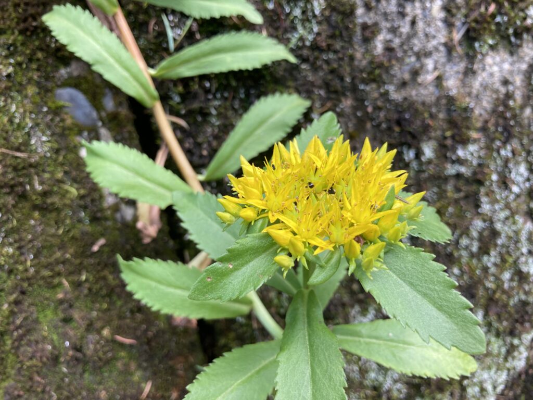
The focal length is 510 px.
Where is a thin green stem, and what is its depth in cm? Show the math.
Position in the image: (265, 316)
Endpoints: (249, 292), (280, 338)
Span in pixels = √((280 - 249)² + (338 - 292)²) = 55 px
Actual span ≈ 1.9 cm
Depth = focal length · actual span / span in pixels = 510 · 1.9 / 55 = 17.6 cm
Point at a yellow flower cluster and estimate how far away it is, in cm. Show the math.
Position in the image: (324, 200)
Endpoints: (220, 199), (420, 208)
Span in pixels = √((420 - 220)² + (208 - 199)²) = 200 px
Actual span ≈ 5.1 cm
Depth = focal length · actual span / span in pixels = 510 · 5.1 / 200 = 13.0 cm
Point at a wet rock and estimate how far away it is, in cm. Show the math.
Position in the image: (78, 107)
Endpoints: (59, 88), (98, 125)
Span in pixels = √((98 - 59)² + (125 - 88)²) = 54 px
Actual span ≈ 1.9 cm
Depth = focal length · actual span / span in pixels = 510 · 1.9 / 54 = 17.9 cm
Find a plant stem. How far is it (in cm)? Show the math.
Position in the image: (158, 107)
Endpoints: (116, 11), (195, 190)
Span in pixels = √((195 - 116)² + (190 - 11)²) = 196 px
Actual span ≈ 7.3 cm
Depth = focal length · actual span / span in pixels = 510 · 7.3 / 196 = 19.0 cm
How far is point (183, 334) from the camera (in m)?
0.196
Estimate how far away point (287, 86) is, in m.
0.201
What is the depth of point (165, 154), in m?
0.198
